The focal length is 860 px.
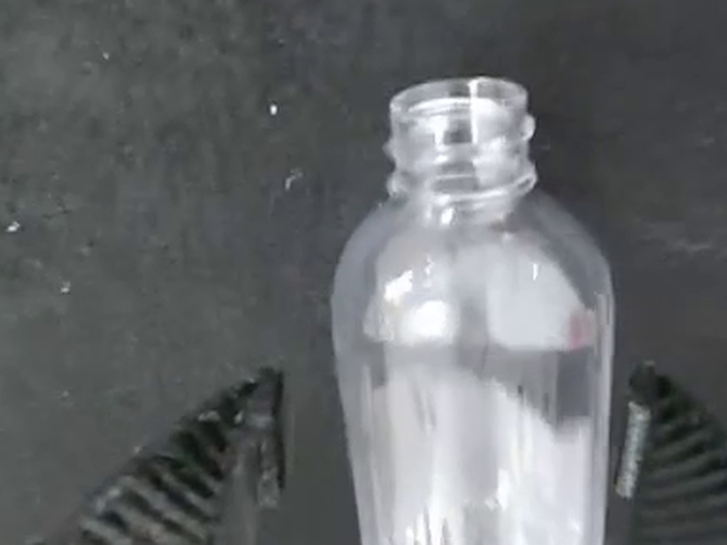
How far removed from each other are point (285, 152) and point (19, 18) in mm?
46

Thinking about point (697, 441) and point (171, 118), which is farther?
point (171, 118)

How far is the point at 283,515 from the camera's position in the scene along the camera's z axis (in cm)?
17.9

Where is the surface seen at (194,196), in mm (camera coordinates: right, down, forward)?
(-29, -13, 148)

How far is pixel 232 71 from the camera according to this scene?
0.138m

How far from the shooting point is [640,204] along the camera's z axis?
0.144 m

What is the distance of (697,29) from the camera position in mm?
131

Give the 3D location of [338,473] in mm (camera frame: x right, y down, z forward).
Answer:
(-5, 41, 173)

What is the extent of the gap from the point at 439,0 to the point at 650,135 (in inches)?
1.58

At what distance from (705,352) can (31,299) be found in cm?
12.3

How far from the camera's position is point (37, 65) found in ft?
0.457

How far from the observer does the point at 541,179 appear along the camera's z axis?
0.468 feet

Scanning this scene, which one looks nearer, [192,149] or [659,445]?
[659,445]

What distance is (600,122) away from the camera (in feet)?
0.453

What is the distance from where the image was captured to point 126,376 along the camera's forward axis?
16.6 cm

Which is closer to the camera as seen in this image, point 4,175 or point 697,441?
point 697,441

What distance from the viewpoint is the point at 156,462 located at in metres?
0.107

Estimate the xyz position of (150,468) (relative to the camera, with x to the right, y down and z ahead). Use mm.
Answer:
(-26, 24, 106)

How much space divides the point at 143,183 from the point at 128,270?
0.058 feet

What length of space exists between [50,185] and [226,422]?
6.0 centimetres

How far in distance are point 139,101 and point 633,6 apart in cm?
7.8
